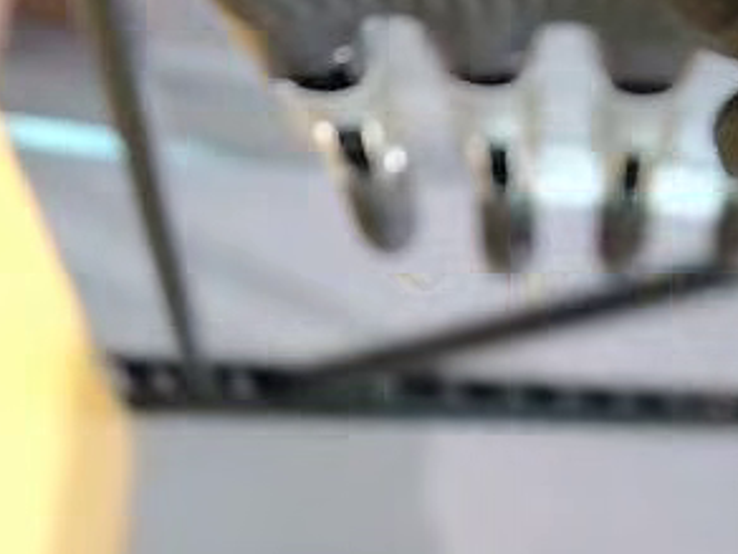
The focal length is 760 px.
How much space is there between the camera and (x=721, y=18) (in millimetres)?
69

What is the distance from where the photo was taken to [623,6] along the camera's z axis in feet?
0.288

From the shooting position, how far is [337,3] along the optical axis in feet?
0.320

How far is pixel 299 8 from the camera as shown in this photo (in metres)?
0.100

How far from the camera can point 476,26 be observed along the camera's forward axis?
97 mm

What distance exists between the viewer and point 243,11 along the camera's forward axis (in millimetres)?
102

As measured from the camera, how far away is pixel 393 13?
0.322ft

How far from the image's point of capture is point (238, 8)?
0.103 meters
